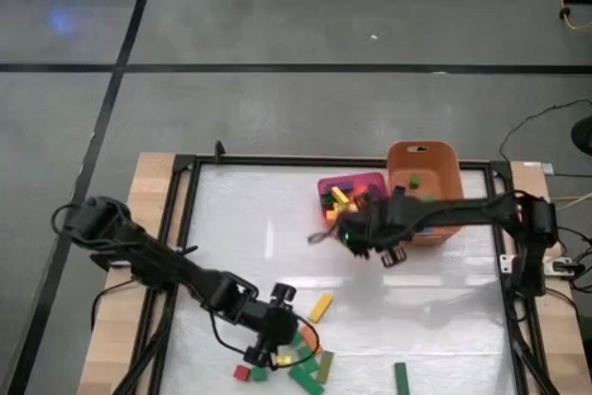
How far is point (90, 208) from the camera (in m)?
0.681
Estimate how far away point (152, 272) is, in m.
0.895
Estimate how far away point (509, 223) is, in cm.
68.4
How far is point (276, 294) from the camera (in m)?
0.886
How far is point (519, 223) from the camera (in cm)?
67.8
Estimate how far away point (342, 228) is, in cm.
79.5
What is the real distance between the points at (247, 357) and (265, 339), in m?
0.051
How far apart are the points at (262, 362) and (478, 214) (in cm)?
51.4
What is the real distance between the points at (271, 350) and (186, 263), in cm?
27.7
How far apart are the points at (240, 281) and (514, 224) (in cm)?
49.8
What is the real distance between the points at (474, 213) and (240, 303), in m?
0.448
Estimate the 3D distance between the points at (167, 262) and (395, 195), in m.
0.422
